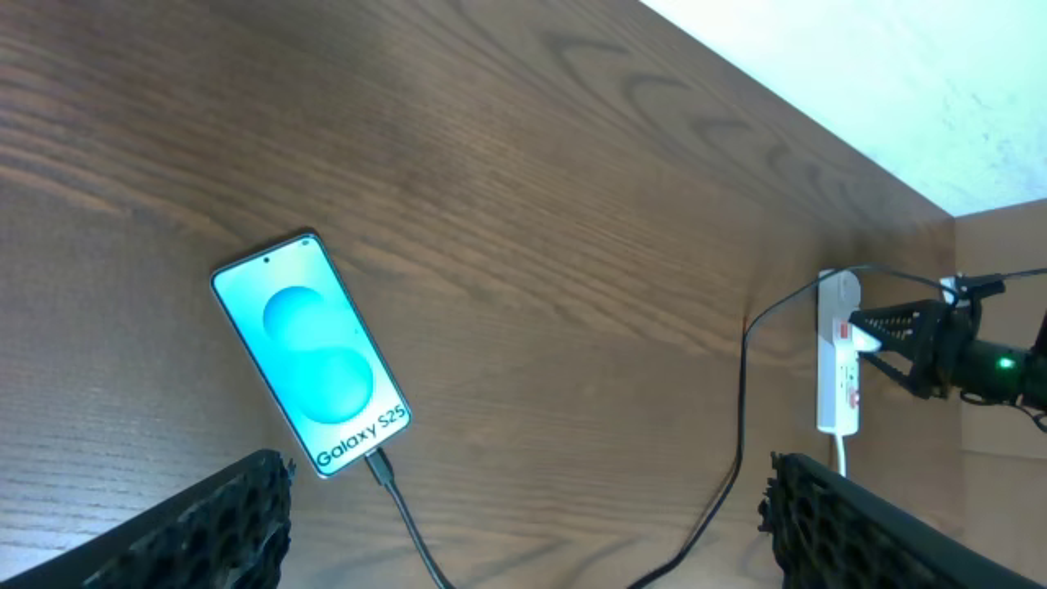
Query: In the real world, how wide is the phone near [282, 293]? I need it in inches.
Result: 2.7 inches
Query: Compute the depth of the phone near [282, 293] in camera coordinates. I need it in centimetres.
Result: 33.0 centimetres
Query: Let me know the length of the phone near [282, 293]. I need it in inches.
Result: 5.7 inches
